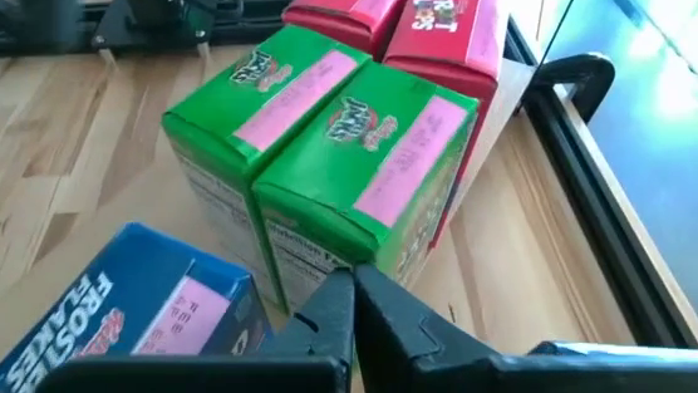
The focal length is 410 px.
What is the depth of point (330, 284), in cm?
8.8
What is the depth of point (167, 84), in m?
0.415
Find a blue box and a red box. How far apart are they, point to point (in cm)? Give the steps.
Blue box: at (157, 300), depth ≈ 9.5 cm
Red box: at (447, 44), depth ≈ 15.2 cm
Offset in the image plane ≈ 12.0 cm
Depth offset = 15.2 - 9.5 = 5.7 cm
Total distance = sqrt(offset in the image plane^2 + depth offset^2) = sqrt(12.0^2 + 5.7^2) = 13.3 cm
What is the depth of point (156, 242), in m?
0.105
